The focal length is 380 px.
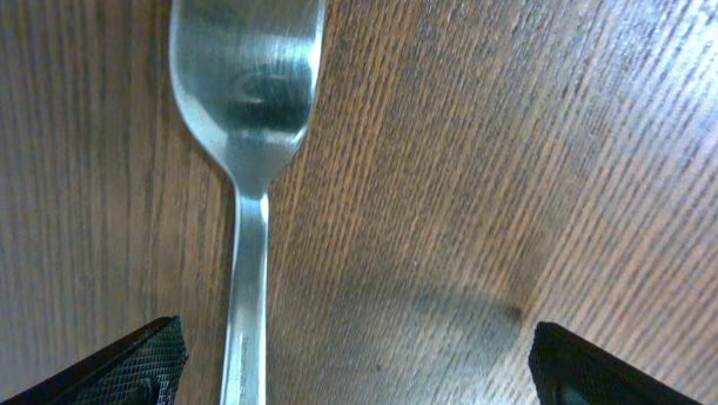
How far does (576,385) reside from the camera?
77 mm

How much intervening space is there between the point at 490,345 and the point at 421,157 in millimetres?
58

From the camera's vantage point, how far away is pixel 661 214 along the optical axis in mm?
89

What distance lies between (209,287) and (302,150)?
0.049 metres

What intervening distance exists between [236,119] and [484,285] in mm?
73

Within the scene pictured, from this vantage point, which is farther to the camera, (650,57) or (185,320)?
(185,320)

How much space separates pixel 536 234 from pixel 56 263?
0.130m

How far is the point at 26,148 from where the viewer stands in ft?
0.308

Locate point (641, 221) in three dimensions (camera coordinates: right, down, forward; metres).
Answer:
(0.066, 0.005, 0.090)

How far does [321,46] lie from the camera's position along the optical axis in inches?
3.15

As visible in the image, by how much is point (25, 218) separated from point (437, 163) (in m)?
0.110

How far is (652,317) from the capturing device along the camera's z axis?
9.9 cm

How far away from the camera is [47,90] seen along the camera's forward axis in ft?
0.288

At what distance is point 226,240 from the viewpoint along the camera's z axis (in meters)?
0.100

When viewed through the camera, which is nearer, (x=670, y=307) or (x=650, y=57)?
(x=650, y=57)

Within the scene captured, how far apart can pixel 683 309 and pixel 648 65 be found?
2.48 inches

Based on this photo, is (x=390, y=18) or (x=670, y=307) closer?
(x=390, y=18)

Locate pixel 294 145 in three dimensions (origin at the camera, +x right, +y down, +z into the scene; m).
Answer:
(-0.015, -0.013, 0.087)

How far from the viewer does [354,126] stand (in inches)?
3.39

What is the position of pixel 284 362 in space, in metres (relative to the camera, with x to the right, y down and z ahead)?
(-0.022, 0.047, 0.113)

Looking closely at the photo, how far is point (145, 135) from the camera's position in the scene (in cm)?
9.0
